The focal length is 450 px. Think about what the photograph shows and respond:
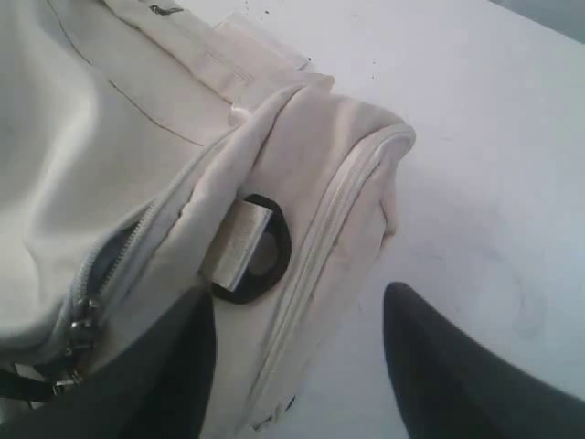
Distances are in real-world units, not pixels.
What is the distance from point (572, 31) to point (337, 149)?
61.6 cm

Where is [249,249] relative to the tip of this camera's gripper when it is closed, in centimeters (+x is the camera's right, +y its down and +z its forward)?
(-1.9, -1.3, 6.8)

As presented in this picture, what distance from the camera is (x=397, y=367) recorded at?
0.359 ft

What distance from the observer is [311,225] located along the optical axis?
0.21 m

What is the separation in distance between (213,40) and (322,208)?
272 mm

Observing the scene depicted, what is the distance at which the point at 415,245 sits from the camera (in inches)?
17.78

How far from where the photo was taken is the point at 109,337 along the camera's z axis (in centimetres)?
16.5

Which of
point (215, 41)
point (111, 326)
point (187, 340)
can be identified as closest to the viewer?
point (187, 340)

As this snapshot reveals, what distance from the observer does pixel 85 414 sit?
2.61 inches

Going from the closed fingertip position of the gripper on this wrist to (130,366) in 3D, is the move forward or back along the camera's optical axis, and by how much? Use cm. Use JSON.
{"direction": "back", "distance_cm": 3.9}

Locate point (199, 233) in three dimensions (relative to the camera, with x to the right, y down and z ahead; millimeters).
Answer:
(-37, 14, 184)

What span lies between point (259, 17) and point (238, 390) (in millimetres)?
483

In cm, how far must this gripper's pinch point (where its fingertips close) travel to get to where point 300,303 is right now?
8.5

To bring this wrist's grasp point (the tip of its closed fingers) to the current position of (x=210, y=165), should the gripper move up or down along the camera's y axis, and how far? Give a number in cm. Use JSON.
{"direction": "up", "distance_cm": 4.9}

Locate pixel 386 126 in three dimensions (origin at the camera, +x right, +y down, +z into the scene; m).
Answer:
(0.050, -0.039, 0.238)

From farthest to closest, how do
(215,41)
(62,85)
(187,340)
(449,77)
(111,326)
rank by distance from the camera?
(449,77), (215,41), (62,85), (111,326), (187,340)

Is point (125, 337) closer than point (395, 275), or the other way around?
point (125, 337)

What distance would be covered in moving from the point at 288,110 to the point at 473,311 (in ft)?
1.01

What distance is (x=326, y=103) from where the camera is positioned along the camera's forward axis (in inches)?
9.31

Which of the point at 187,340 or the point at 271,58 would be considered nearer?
the point at 187,340

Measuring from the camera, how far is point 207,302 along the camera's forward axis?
11.2 cm

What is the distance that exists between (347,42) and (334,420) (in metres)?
0.43

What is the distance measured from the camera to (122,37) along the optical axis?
38.1cm

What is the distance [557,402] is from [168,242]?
139 millimetres

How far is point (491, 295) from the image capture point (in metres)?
0.44

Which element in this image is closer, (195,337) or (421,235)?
(195,337)

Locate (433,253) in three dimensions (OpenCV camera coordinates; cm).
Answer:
(14.2, 5.3, 45.1)
